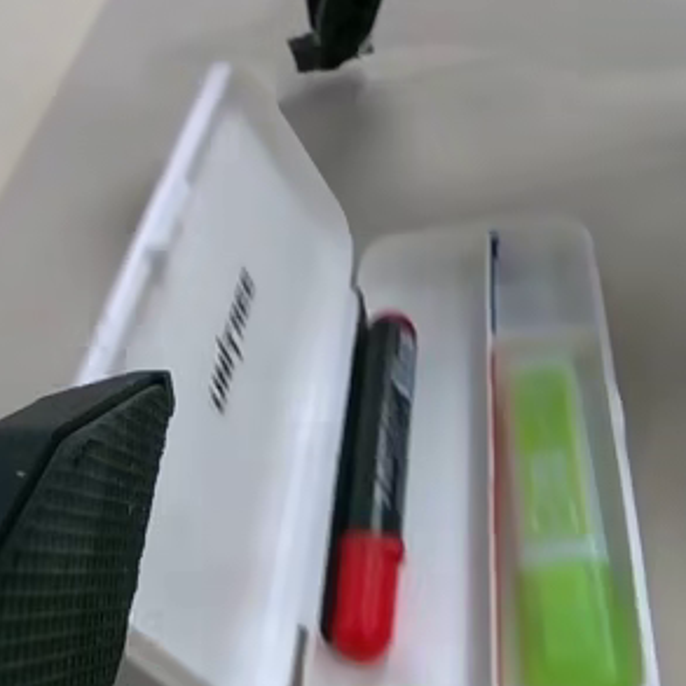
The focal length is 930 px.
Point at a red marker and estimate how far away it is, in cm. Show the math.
Position in the image: (371, 476)
Edge pixels: (341, 483), (404, 491)
Size in pixels = √((404 − 341)² + (491 − 483)²) = 64 px
Real size ≈ 1.7 cm
Distance from the camera = focal length × real size ÷ size in pixels = 930 × 1.7 ÷ 64 = 24.7 cm
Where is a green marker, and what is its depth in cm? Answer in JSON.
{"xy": [574, 626], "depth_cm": 21.4}
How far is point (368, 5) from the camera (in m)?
0.41
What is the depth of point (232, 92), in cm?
27.1
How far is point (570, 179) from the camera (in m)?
0.36
